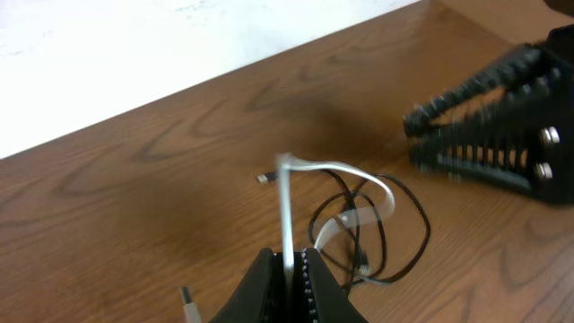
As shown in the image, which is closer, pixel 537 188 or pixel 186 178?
pixel 537 188

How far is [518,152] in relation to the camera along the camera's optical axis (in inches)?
6.68

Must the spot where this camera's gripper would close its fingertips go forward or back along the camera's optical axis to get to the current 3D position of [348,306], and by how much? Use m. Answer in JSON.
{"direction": "back", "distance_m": 0.034}

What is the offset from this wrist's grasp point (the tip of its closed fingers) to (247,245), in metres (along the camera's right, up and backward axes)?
(-0.054, -0.077, -0.290)

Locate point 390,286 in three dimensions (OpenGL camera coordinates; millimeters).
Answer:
(130, -161, -373)

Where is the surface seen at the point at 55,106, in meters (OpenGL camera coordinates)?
(-0.340, 0.080, -0.418)

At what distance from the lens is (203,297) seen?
1.132 ft

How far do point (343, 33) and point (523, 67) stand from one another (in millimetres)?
590

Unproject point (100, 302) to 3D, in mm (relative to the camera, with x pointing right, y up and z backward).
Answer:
(-218, -162, -331)

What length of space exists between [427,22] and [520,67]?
71.7 cm

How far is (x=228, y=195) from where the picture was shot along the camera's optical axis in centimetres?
42.4

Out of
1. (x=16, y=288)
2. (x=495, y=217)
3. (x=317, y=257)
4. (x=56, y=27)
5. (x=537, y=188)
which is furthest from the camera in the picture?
(x=495, y=217)

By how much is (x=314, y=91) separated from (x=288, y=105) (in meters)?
0.065

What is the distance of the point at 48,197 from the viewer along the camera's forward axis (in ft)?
1.299

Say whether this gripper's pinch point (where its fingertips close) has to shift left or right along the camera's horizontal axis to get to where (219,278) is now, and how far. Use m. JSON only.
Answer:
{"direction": "left", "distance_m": 0.086}

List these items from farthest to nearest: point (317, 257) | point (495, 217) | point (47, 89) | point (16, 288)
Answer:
point (495, 217) > point (47, 89) > point (16, 288) > point (317, 257)

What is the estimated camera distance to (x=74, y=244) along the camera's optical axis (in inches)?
14.37

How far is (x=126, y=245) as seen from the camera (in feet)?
1.215

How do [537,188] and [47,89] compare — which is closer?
[537,188]

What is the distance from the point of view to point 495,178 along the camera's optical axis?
164mm

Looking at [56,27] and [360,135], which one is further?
[360,135]

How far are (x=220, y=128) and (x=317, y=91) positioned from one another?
206mm

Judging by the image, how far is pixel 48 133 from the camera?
439 mm

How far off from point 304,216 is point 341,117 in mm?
212

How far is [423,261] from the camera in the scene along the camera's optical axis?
395mm

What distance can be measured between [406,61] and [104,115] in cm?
61.4

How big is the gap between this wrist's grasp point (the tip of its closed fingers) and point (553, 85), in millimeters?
149
